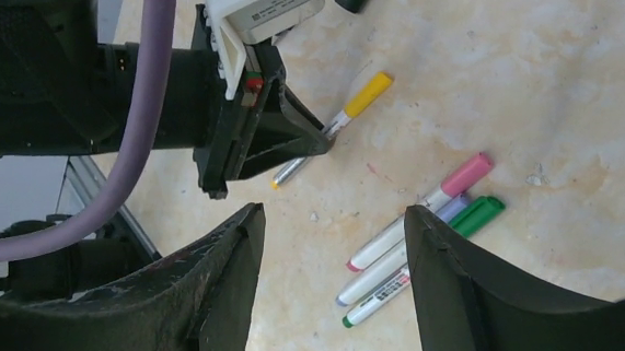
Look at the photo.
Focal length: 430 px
- Distance from the jaw tips to the green cap near <486, 208> along the approach axis?
- 0.049 m
- Distance from the jaw tips to the pink cap near <479, 166> along the approach axis?
- 0.071 m
- L/R offset to the pink cap near <479, 166> from the tips?
- Right 0.080 m
